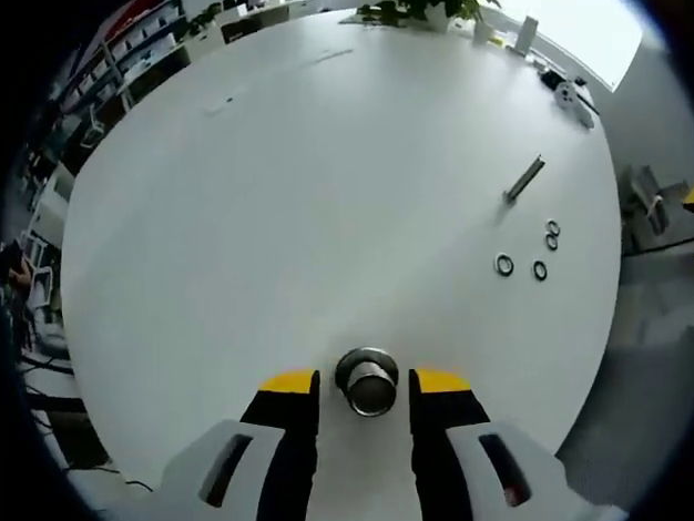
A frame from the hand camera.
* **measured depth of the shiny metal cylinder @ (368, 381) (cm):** 8.1
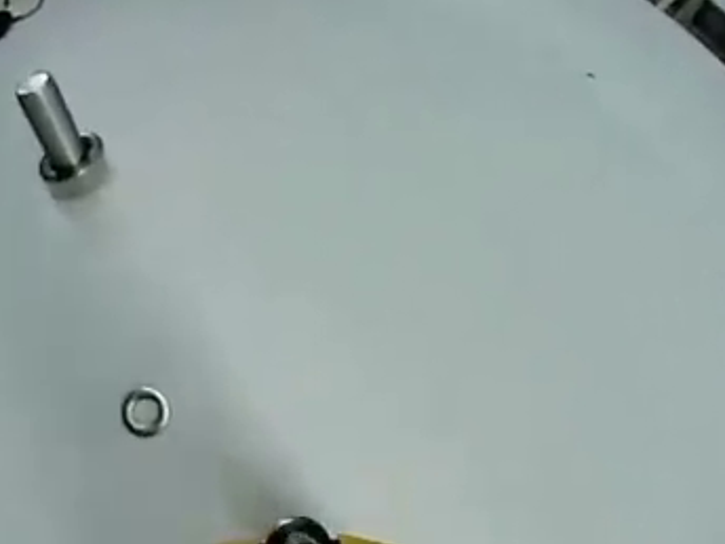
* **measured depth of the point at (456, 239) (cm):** 20.4
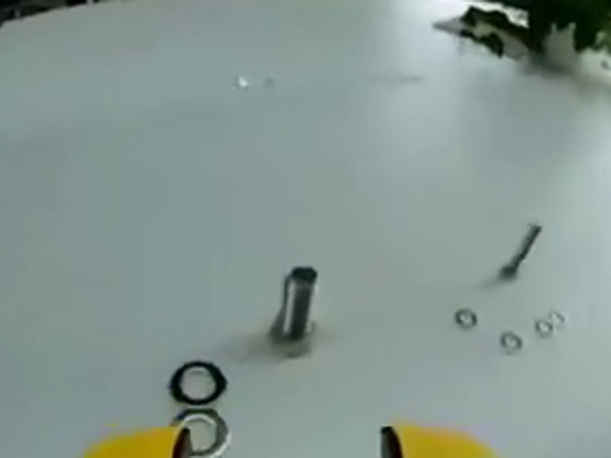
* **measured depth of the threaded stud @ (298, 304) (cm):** 26.1
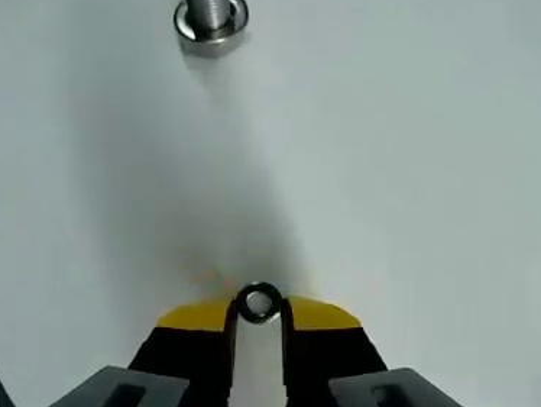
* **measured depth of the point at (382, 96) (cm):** 14.0
